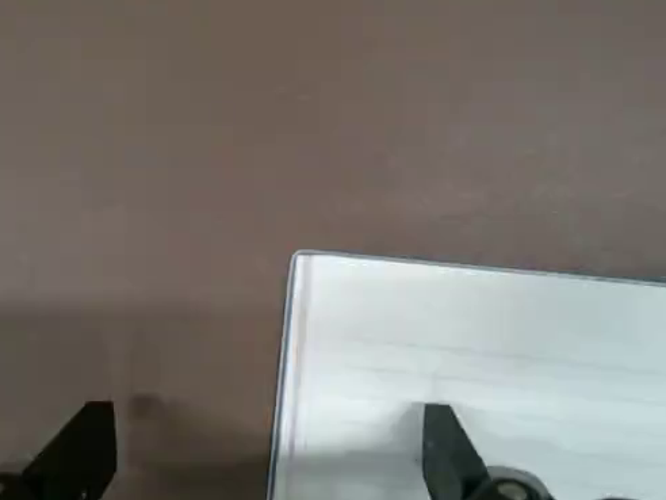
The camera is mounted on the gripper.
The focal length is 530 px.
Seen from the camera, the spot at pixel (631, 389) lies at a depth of 15.2 cm.
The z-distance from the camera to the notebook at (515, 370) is 15.2 cm.
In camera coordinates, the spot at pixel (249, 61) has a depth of 16.3 cm.
